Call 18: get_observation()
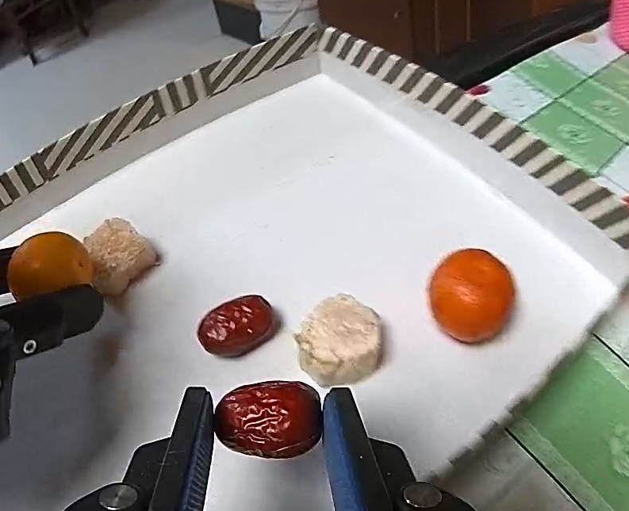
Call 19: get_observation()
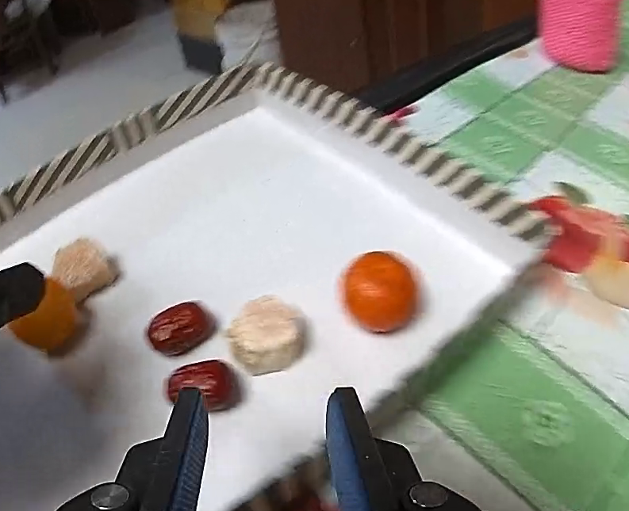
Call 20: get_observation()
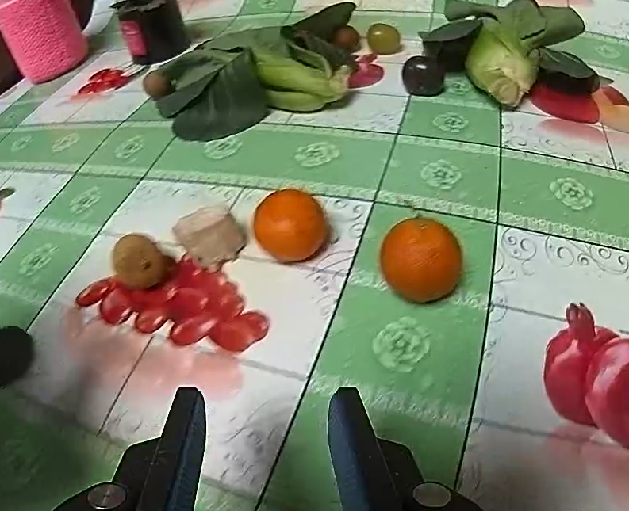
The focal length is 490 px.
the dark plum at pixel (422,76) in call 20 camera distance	287 millimeters
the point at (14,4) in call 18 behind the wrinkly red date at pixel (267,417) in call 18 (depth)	2166 millimeters
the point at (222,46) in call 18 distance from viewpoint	2156 millimeters
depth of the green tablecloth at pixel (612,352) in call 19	191 millimeters
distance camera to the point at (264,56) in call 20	289 millimeters
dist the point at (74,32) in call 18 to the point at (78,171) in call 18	3286 millimeters
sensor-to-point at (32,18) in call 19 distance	2422 millimeters
